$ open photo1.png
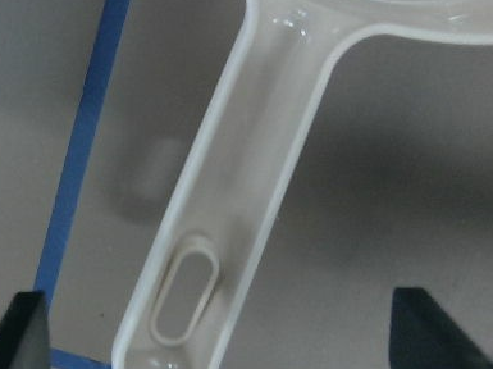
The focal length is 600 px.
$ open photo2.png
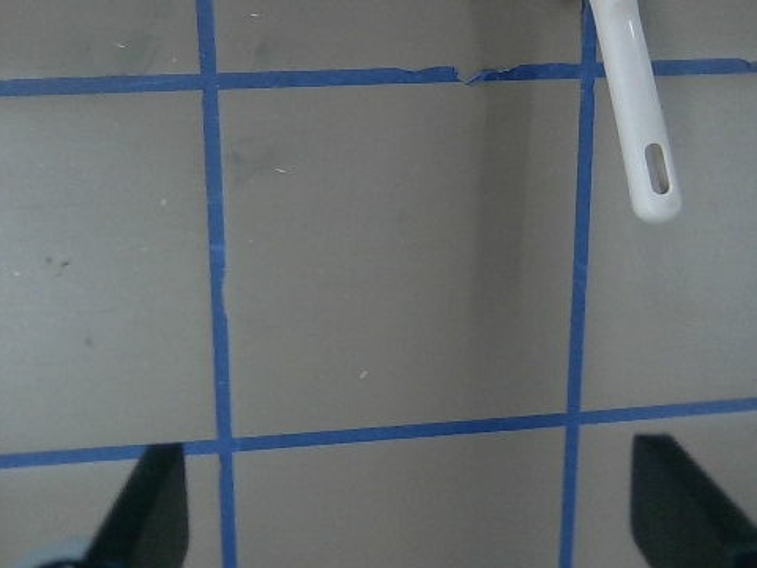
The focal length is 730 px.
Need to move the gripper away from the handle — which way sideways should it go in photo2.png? left
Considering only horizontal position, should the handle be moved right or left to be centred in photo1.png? right
